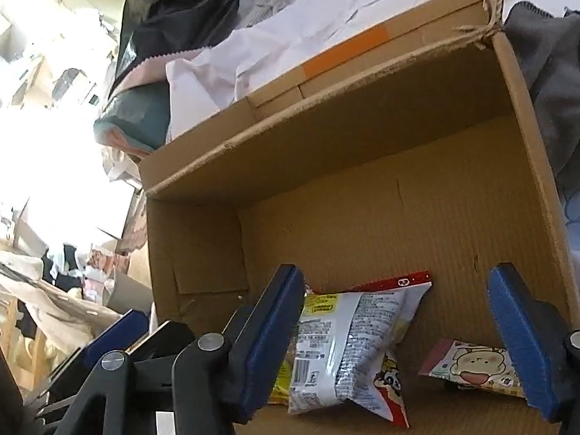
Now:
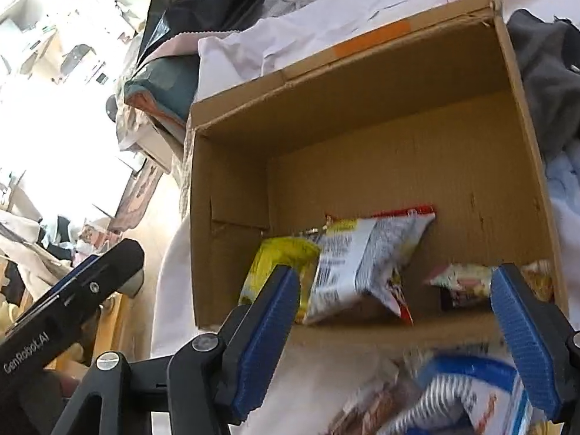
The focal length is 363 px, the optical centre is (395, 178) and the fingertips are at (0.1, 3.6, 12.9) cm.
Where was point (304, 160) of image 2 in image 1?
[281, 209]
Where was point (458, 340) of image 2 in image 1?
out of view
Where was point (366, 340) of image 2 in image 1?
out of view
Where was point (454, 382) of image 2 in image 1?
out of view
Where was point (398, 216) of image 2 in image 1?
[385, 289]
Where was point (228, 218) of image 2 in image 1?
[197, 289]
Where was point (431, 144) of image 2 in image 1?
[422, 191]
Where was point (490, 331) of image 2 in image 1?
out of view
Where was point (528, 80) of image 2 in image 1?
[541, 100]
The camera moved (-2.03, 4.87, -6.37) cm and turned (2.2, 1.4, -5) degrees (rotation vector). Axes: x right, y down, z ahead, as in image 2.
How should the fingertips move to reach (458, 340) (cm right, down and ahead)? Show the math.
Match in image 1: out of view, so can't triangulate
Depth by eye ~ 17.8 cm
Right of the camera ~ 3.4 cm
Down from the camera ~ 8.6 cm
Offset = (right, down, depth) - fingertips = (3.4, 8.6, 17.8) - (0.1, 3.6, 12.9) = (3.3, 5.0, 4.9) cm
Would closing now pinch that exact spot? no
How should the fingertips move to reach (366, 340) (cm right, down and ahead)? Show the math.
Match in image 1: out of view, so can't triangulate
Depth by eye ~ 20.5 cm
Right of the camera ~ -1.8 cm
Down from the camera ~ 9.9 cm
Offset = (right, down, depth) - fingertips = (-1.8, 9.9, 20.5) - (0.1, 3.6, 12.9) = (-1.9, 6.3, 7.6) cm
Would closing now pinch that exact spot? no
